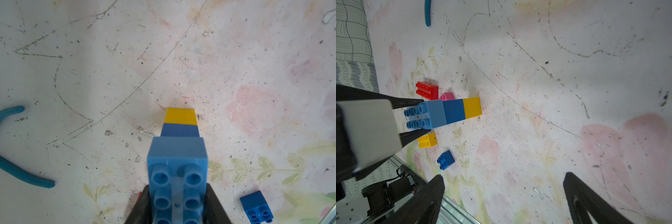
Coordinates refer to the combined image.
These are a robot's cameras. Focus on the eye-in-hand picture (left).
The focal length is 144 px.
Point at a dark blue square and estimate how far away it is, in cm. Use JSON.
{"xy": [256, 207], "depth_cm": 19.4}
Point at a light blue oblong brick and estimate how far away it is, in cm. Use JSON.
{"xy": [177, 156], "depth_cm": 7.4}
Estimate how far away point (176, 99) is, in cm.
16.5
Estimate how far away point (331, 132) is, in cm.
17.3
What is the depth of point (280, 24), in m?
0.14
